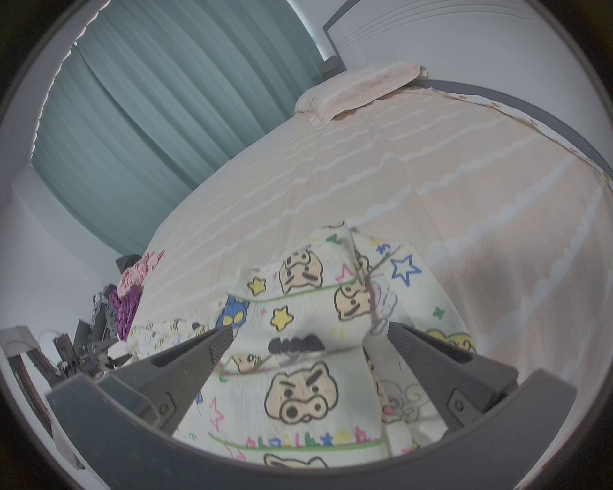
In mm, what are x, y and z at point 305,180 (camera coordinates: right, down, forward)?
(-2, -116, 284)

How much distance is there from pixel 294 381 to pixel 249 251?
0.192 meters

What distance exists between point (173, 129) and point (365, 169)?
1611mm

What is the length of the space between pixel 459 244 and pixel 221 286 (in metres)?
0.294

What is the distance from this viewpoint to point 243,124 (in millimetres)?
1096

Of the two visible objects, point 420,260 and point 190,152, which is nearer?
point 420,260

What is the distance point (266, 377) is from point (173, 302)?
320 millimetres

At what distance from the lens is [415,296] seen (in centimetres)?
10.8

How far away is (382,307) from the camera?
117mm

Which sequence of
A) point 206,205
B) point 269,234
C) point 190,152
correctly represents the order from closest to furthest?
1. point 269,234
2. point 206,205
3. point 190,152

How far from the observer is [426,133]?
0.683 ft

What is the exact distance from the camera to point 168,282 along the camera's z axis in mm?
363

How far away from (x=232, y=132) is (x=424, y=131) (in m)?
1.413

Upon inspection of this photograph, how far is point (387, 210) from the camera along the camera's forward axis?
16.5cm

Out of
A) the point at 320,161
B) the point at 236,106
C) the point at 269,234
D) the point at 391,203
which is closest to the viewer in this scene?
the point at 391,203

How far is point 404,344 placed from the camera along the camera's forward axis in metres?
0.073

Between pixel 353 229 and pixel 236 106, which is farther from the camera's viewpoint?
pixel 236 106

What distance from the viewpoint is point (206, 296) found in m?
0.239

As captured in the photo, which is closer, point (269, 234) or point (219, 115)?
point (269, 234)

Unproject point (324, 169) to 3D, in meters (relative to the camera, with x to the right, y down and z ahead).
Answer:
(0.032, -0.135, 0.276)

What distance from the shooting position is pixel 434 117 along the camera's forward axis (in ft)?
0.741

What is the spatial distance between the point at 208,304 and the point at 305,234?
0.535ft

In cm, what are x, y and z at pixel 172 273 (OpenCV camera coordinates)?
(-37.3, 7.7, 37.9)
